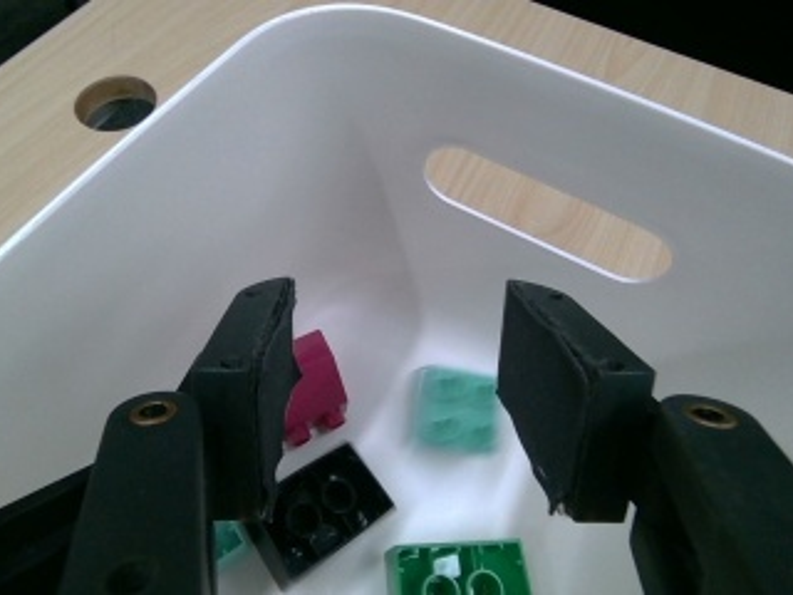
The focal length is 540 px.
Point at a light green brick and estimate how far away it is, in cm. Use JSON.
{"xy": [457, 407], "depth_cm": 23.4}
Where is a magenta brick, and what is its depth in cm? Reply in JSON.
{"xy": [315, 385], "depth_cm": 21.8}
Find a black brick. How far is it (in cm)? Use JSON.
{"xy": [325, 509], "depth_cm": 19.4}
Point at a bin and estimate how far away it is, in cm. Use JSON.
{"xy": [201, 187], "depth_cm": 14.9}
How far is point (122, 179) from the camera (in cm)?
12.0
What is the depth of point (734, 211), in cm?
13.9
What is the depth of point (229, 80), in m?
0.14
